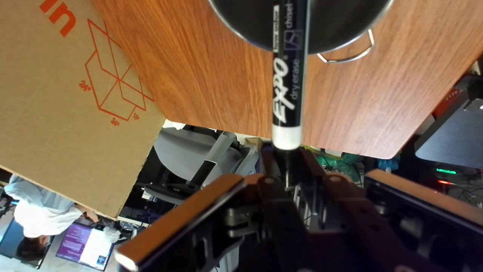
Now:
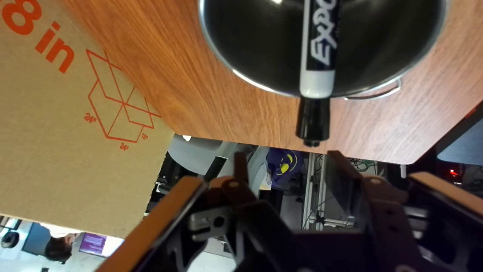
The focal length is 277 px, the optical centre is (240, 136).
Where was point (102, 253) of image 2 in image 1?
[79, 259]
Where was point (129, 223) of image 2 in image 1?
[113, 201]
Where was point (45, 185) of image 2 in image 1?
[34, 142]
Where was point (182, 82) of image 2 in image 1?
[177, 60]
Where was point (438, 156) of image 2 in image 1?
[416, 154]
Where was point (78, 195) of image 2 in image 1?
[65, 159]
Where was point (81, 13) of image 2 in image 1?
out of view
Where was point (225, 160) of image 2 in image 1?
[213, 164]
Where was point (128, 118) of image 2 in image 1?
[122, 95]
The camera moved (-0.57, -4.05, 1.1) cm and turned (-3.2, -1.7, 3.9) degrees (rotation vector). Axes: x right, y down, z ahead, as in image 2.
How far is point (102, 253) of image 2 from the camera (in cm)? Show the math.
In image 1: (79, 259)
Lens distortion: small
Without the rotation = (79, 259) rotated by (3.2, 1.7, -3.9) degrees = (101, 249)
Shift in y = 249 - 253 = -4 px, too small to triangulate
Estimated depth ≈ 322.5 cm
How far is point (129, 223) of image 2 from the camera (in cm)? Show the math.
In image 1: (113, 201)
Lens distortion: small
Without the rotation = (113, 201) rotated by (3.2, 1.7, -3.9) degrees = (128, 192)
Shift in y = 192 - 223 = -31 px
Pixels from centre = 192 - 136 = 56 px
Depth = (focal length · move down - pixels from centre · move ahead) / shift = (277 · (-4.05) - 56 · 1.1) / (-31) = (-1121.85 - 61.6) / (-31) = -1183.45 / (-31) = 38.2 cm
